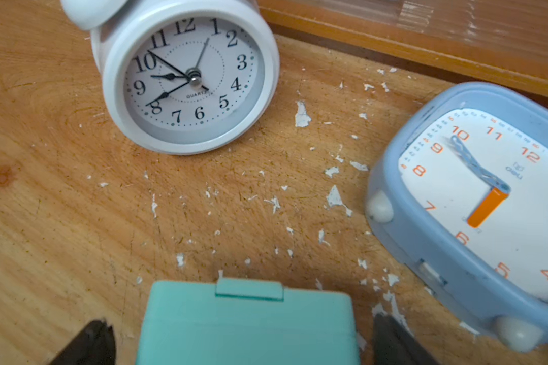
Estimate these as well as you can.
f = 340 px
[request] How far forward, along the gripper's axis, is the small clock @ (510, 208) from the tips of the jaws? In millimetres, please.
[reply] 58
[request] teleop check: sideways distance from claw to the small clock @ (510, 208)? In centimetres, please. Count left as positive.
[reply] -11.5
